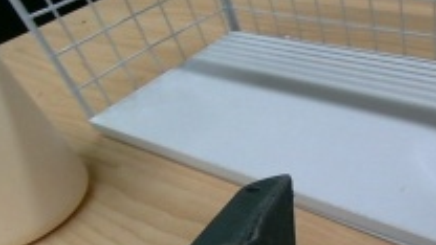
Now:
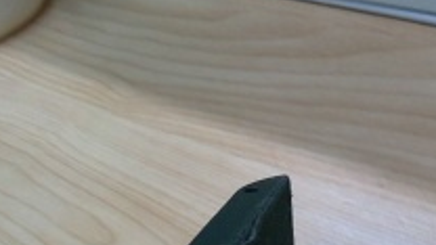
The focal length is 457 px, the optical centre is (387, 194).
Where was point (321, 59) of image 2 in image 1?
out of view
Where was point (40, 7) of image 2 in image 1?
[83, 199]
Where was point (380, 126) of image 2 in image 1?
out of view
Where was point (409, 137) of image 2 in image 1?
out of view
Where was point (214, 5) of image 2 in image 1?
hidden
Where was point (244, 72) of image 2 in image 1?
out of view
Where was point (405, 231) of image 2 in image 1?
out of view
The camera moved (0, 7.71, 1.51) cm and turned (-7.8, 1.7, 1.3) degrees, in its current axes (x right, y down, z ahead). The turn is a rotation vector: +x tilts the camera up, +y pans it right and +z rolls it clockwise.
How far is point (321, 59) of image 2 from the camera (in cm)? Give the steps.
Same point in image 1: out of view, so can't triangulate
Estimated depth ≈ 20.0 cm
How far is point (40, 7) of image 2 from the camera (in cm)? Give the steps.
Same point in image 1: (83, 199)
Lens distortion: small
Without the rotation = (83, 199) rotated by (7.8, -1.7, -1.3) degrees = (60, 143)
Parallax in y = 143 - 7 = 136 px
Pixels from centre = 143 - 194 = -51 px
Depth = (focal length * move down - pixels from centre * move ahead) / parallax = (457 * 7.71 - (-51) * 1.51) / 136 = (3523.47 - (-77.01)) / 136 = 3600.48 / 136 = 26.5 cm
